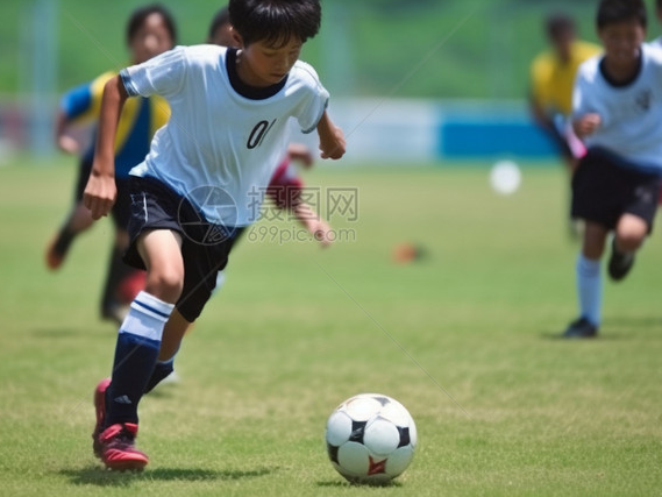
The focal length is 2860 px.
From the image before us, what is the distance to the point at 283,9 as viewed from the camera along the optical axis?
34.8 ft

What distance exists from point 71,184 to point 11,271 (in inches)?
873

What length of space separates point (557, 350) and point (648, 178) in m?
1.36

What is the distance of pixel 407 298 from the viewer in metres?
23.0

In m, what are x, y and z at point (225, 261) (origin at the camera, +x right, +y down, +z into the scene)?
(-0.42, 0.05, 11.46)

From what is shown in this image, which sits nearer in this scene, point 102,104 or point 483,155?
point 102,104

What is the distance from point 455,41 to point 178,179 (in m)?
58.4

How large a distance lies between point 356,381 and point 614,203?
319cm

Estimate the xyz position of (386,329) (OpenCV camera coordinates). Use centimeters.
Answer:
(38, 55, 1943)

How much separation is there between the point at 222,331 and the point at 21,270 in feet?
23.4

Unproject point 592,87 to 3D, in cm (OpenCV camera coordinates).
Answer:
(164, -101, 1798)

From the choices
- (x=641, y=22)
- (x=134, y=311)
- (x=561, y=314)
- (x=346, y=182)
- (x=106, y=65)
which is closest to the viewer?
(x=134, y=311)

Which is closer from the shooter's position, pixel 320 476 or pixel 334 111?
pixel 320 476

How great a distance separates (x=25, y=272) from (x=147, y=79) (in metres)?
15.4

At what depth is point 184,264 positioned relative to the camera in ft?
36.9

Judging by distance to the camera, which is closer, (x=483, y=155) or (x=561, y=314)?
(x=561, y=314)

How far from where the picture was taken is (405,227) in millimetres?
34871

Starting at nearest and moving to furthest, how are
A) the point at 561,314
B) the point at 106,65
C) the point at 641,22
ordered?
the point at 641,22 < the point at 561,314 < the point at 106,65

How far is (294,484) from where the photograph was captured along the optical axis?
411 inches

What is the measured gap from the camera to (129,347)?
35.0ft

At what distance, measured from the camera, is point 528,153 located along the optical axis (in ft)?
202

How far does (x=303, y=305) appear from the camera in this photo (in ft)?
73.8

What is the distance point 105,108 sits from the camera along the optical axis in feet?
35.8
